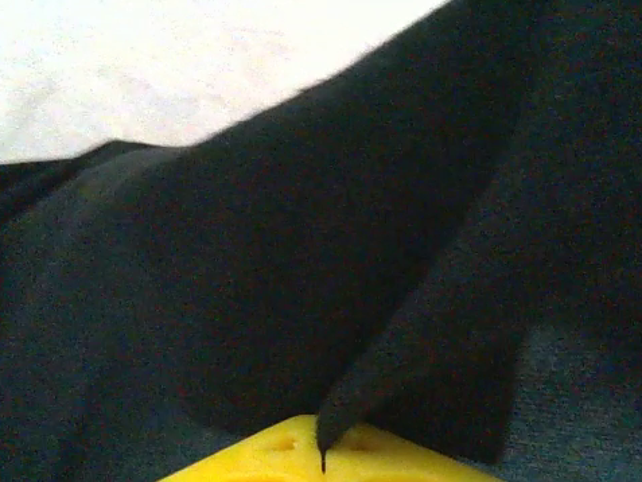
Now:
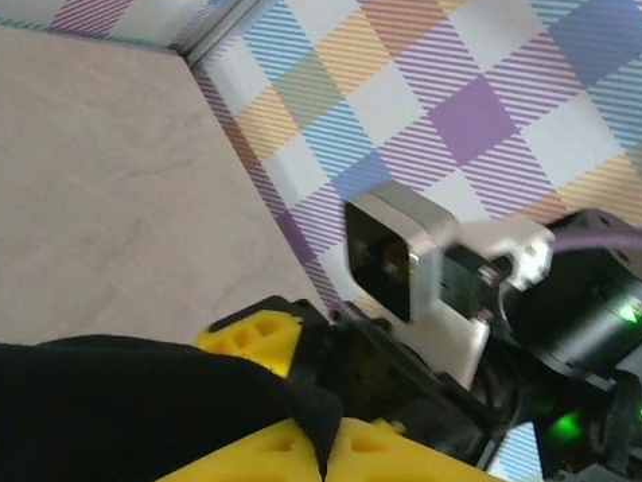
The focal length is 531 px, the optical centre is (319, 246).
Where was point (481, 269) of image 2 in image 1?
moved
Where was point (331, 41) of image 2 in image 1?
out of view
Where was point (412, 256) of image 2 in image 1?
moved
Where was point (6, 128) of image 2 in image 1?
out of view
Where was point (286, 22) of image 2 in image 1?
out of view
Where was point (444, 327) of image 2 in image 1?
moved
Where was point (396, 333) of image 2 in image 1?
moved
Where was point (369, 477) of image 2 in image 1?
on the gripper
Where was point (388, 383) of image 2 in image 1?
moved
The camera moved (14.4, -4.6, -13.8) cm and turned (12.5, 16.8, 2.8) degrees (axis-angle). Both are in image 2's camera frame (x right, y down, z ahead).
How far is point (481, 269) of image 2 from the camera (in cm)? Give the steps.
In image 1: it moved, so can't triangulate
Depth ≈ 18.2 cm
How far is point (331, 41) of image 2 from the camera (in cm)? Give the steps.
In image 1: out of view, so can't triangulate
Depth ≈ 75.6 cm
